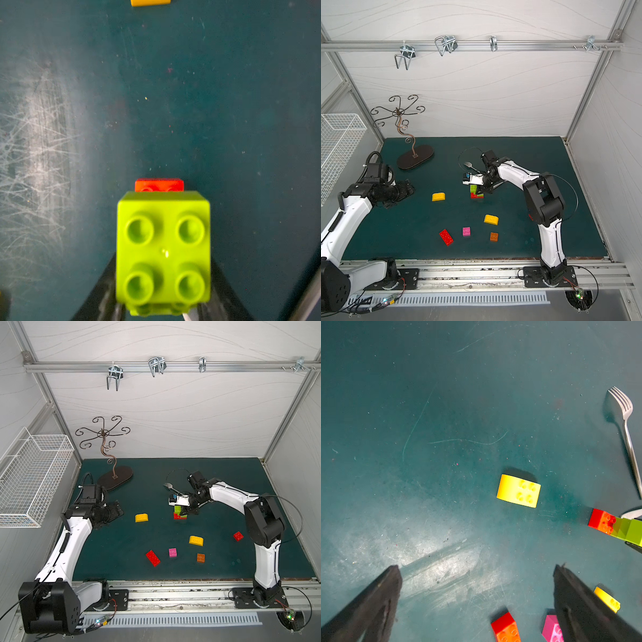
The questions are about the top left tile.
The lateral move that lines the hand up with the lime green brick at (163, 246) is 2 millimeters to the right.
